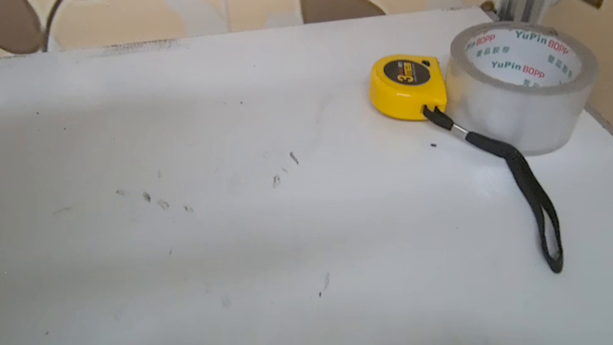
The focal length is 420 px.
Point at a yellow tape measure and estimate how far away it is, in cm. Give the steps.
Location: (408, 89)
Edge pixels: (369, 88), (446, 88)
Size in pixels = 446 - 369 = 77 px
True size ~ 5.5 cm
Distance = focal length * true size / size in pixels = 420 * 5.5 / 77 = 30.0 cm
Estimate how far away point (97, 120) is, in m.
0.322
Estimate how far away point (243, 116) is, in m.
0.316
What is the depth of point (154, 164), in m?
0.282
